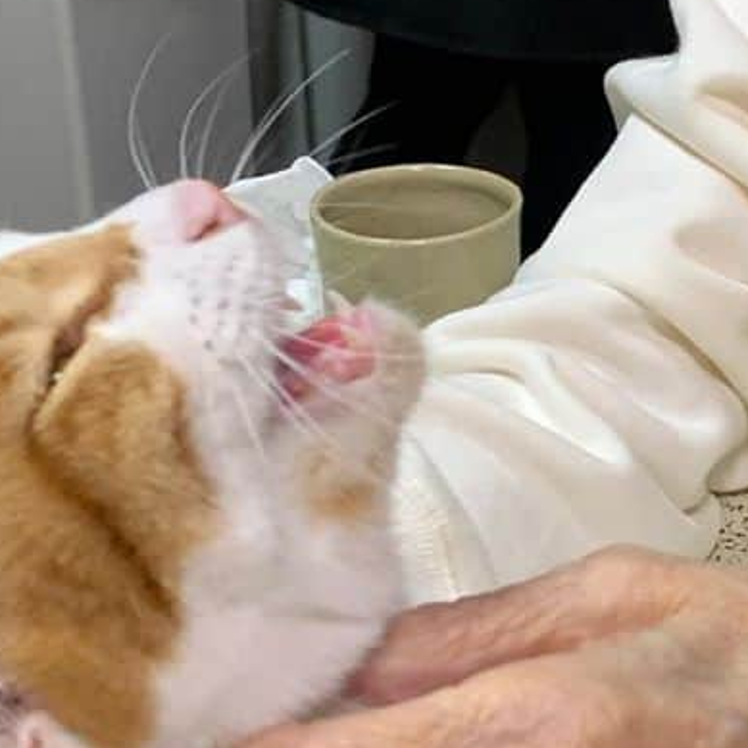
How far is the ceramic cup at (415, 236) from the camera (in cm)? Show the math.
Endpoints: (314, 245), (520, 245)
Physical span ≈ 11.7 cm
Span in the image = 520 − 314 = 206 px
Focal length ≈ 1860 px
Depth = focal length × physical span ÷ span in the image = 1860 × 11.7 ÷ 206 = 105.6 cm
